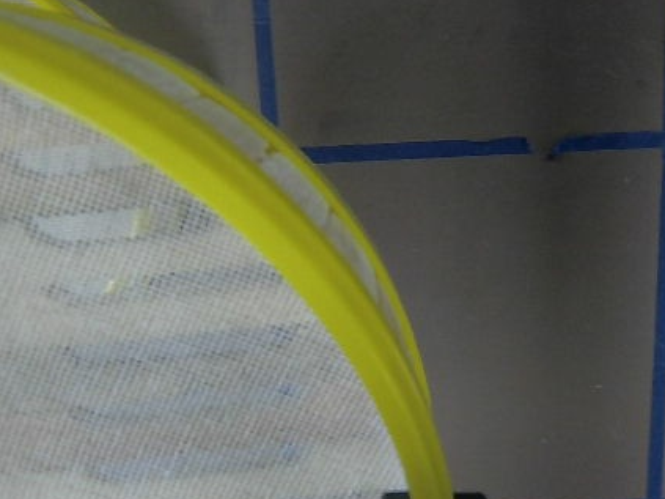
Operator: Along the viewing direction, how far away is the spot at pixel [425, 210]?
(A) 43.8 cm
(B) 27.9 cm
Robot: (A) 43.8 cm
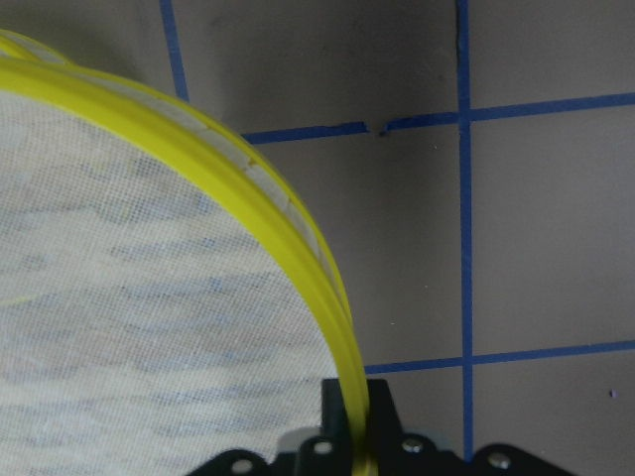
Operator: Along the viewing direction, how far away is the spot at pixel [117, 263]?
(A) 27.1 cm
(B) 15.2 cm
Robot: (B) 15.2 cm
